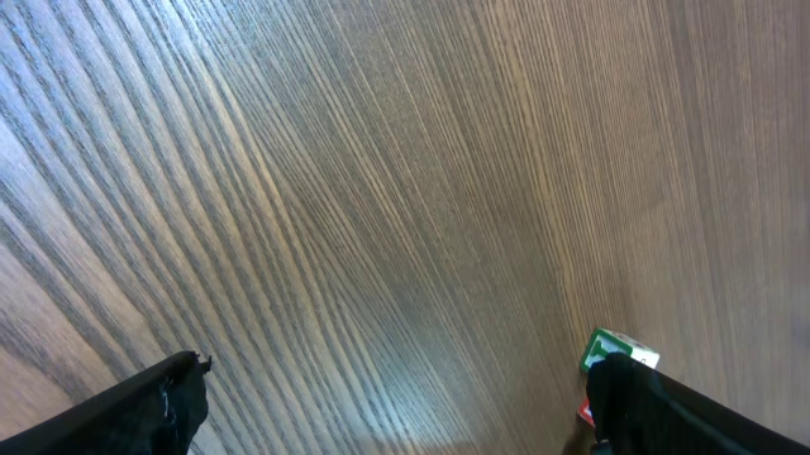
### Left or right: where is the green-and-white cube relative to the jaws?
Pretty sure it's right.

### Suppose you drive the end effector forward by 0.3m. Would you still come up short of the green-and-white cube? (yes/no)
no

